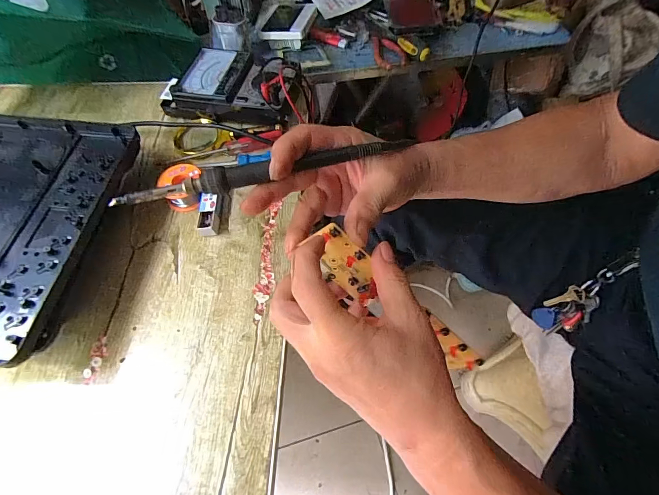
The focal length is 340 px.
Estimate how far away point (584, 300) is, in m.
0.414
